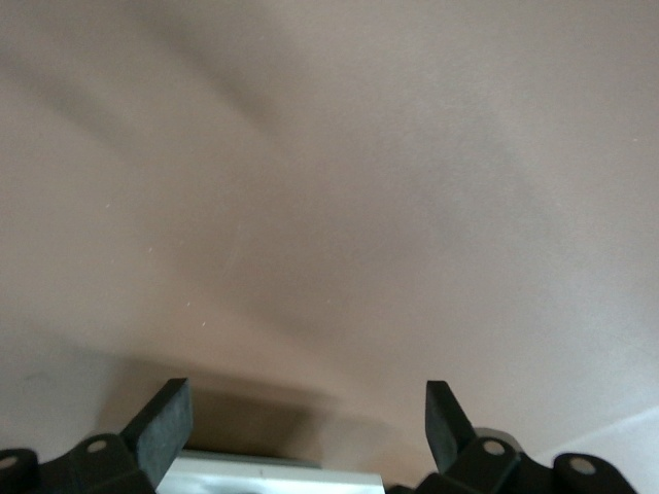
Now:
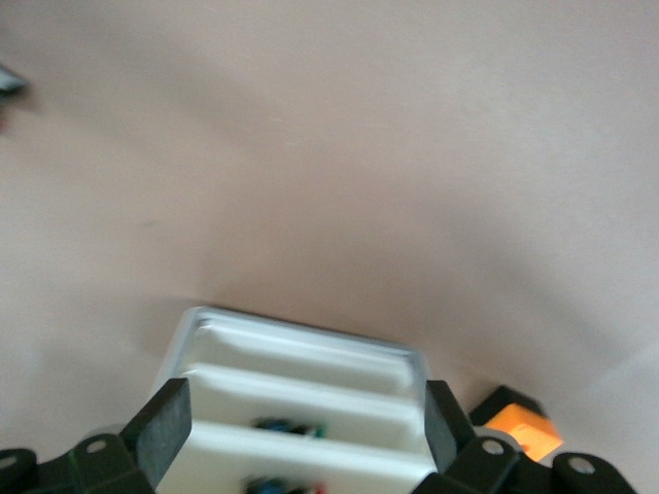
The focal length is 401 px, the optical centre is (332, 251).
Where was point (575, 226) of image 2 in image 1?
[479, 393]
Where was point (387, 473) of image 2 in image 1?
out of view
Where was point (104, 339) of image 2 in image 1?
out of view
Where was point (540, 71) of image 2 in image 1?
[466, 290]
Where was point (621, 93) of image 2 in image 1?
[536, 310]
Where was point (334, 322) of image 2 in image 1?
[242, 451]
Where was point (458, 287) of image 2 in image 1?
[367, 429]
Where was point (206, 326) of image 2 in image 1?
hidden
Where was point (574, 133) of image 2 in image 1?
[489, 334]
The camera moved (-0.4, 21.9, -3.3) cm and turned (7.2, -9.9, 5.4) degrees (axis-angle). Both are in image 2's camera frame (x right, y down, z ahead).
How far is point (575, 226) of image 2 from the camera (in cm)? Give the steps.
Match in image 1: (479, 393)
Lens distortion: small
With the camera's turn undone = (479, 393) rotated by (-7.2, 9.9, -5.4) degrees = (593, 448)
Disparity in y = 448 - 226 = 222 px
Pixels from centre = 448 - 251 = 197 px
Depth = (focal length * move down - pixels from centre * move ahead) / disparity = (401 * 21.9 - 197 * (-3.3)) / 222 = (8781.9 - (-650.1)) / 222 = 9432 / 222 = 42.5 cm
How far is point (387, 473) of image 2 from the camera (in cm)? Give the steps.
Match in image 1: out of view, so can't triangulate
Estimated depth ~ 39.4 cm
